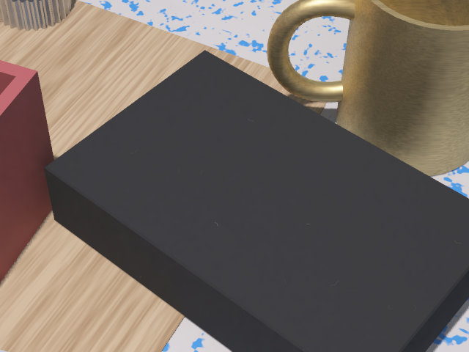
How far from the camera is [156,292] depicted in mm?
372

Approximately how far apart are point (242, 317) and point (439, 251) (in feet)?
0.27

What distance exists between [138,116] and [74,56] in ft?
0.33

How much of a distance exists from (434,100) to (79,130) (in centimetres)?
17.0

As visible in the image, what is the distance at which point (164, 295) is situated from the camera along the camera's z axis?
368mm

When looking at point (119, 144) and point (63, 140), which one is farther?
point (63, 140)

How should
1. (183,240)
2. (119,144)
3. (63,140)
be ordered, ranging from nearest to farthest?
1. (183,240)
2. (119,144)
3. (63,140)

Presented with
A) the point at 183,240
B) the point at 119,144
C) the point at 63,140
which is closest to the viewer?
the point at 183,240

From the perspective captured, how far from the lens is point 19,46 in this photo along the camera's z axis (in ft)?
1.58

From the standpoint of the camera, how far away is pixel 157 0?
51.2cm

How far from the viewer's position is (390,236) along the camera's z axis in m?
0.35

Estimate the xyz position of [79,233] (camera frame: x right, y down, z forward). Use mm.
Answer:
(-67, 25, 389)

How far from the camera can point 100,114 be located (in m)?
0.45

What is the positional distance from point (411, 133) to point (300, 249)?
3.59 inches

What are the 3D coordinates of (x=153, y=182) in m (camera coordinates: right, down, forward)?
(-0.033, 0.003, 0.369)

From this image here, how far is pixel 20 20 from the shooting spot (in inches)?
19.14

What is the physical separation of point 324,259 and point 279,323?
3.4 cm

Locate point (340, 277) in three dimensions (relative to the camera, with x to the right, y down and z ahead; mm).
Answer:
(40, 38, 338)

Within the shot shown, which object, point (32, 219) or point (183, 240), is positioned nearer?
point (183, 240)

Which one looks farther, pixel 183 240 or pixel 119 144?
pixel 119 144

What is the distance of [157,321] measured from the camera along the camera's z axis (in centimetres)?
36.5

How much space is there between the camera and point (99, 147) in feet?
1.25

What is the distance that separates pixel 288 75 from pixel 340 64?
2.71 inches
